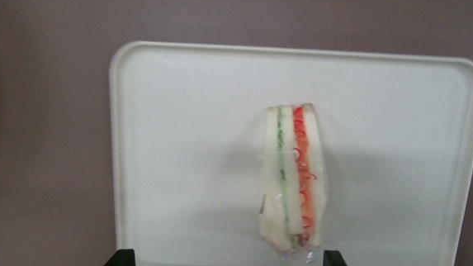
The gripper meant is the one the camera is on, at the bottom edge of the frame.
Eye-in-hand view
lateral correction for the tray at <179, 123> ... Left
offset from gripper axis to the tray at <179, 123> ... 67 millimetres left / 53 millimetres up
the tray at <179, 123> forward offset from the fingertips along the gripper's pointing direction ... 187 millimetres
